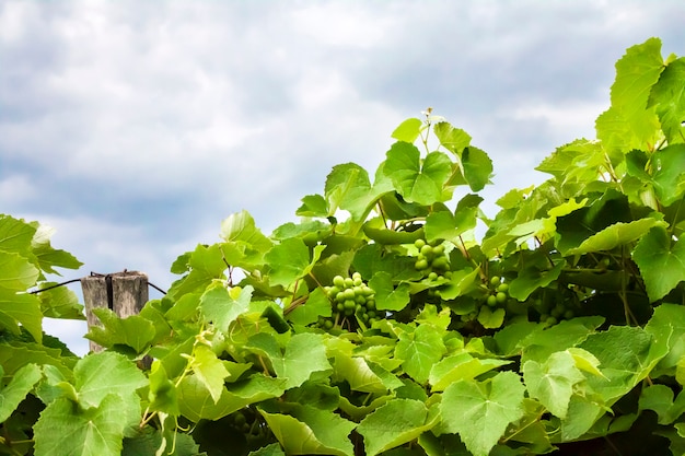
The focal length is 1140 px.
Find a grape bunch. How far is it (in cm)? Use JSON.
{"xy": [349, 303], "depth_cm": 146.2}
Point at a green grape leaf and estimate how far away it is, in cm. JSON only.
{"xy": [633, 100], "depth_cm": 143.6}
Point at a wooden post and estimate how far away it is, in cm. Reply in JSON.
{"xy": [114, 295], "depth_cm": 170.9}
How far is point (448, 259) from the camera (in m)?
1.534
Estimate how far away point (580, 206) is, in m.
1.379
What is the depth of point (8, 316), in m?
1.277
